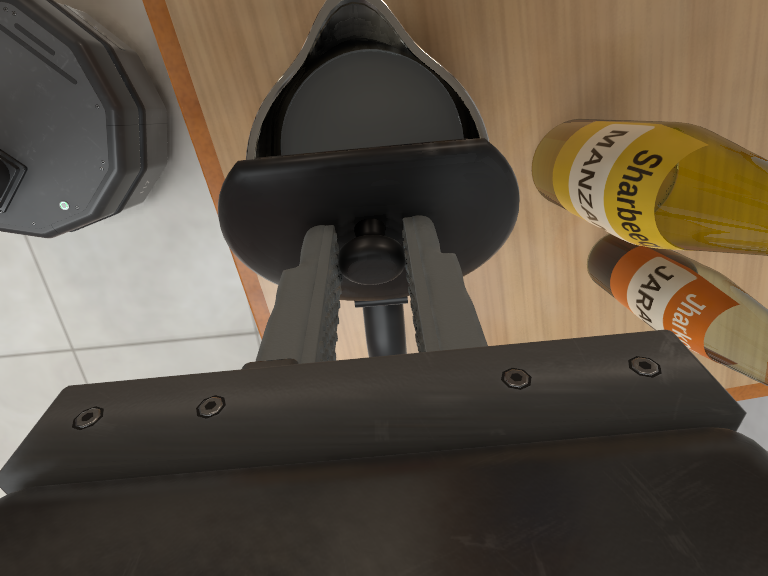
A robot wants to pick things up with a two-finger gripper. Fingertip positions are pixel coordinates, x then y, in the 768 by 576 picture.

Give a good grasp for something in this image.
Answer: [[597, 244], [696, 116]]

